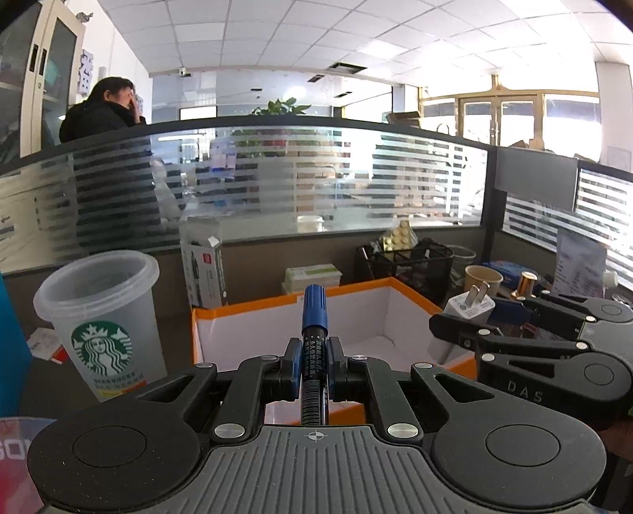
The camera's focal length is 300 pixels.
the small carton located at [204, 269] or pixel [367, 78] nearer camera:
the small carton located at [204, 269]
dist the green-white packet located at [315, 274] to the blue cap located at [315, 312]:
373 millimeters
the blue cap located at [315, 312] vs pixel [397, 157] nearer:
the blue cap located at [315, 312]
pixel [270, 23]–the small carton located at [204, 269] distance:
3381 millimeters
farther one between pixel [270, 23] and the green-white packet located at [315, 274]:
pixel [270, 23]
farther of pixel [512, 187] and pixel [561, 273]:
pixel [512, 187]
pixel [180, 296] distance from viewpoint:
496 millimeters
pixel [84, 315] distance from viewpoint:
209 millimeters
